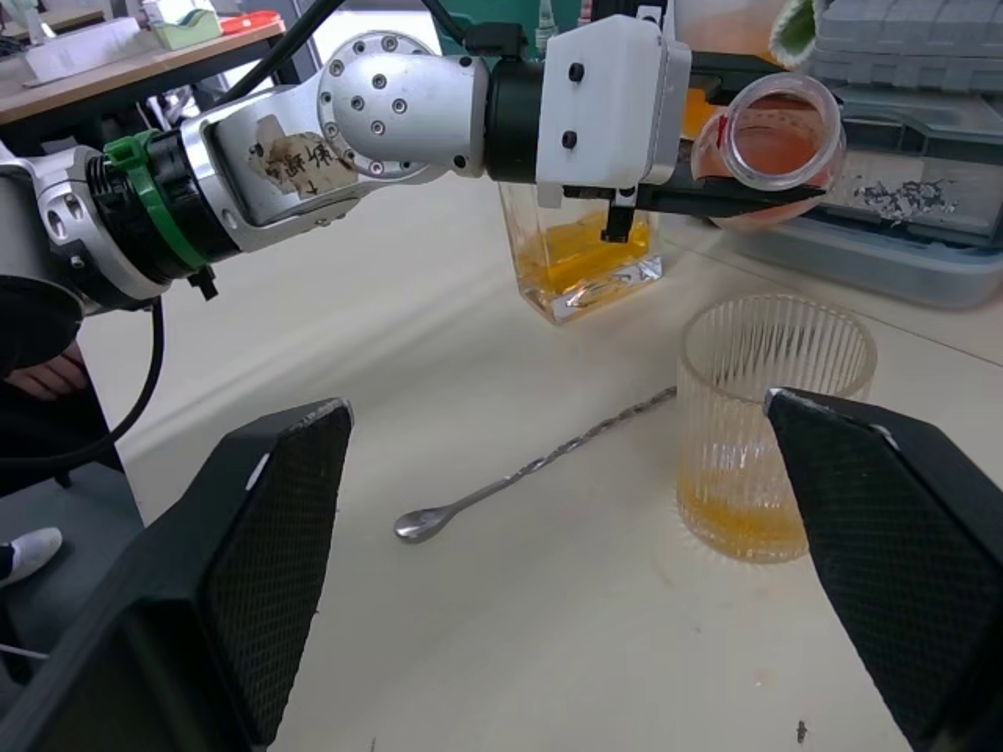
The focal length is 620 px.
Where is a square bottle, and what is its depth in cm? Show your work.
Position in the image: (580, 259)
Endpoints: (510, 257), (654, 247)
Apparent size = √((654 − 510)² + (257 − 247)²) = 144 px
Real size ≈ 9.6 cm
Depth = focal length × real size / apparent size = 620 × 9.6 / 144 = 41.3 cm
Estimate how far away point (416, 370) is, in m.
0.391
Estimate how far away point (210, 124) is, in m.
0.246
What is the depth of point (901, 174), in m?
0.346
